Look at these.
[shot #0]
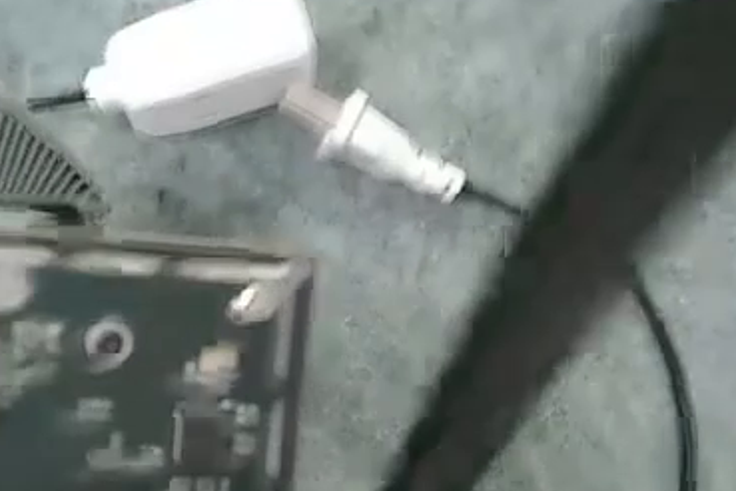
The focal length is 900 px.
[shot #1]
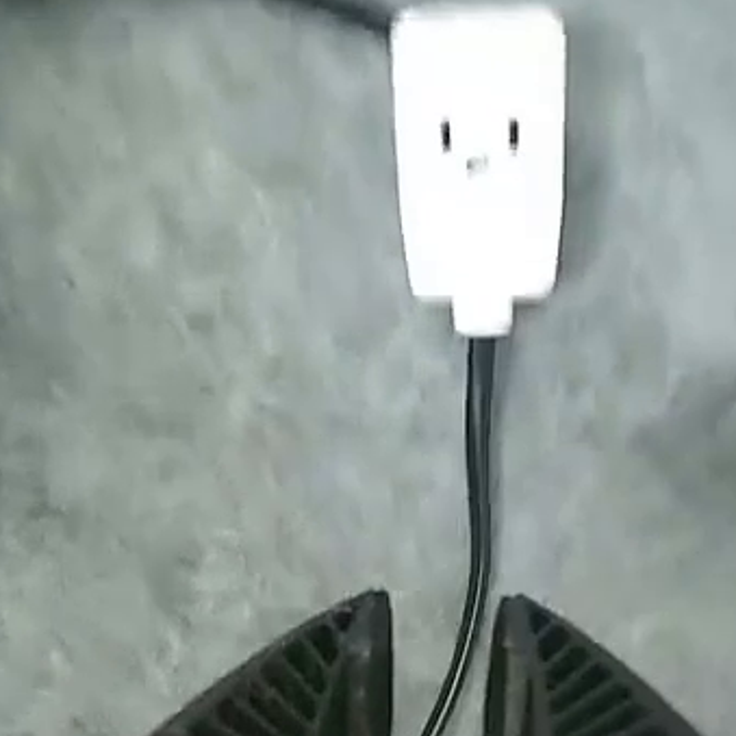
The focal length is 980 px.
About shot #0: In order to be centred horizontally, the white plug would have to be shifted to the right.
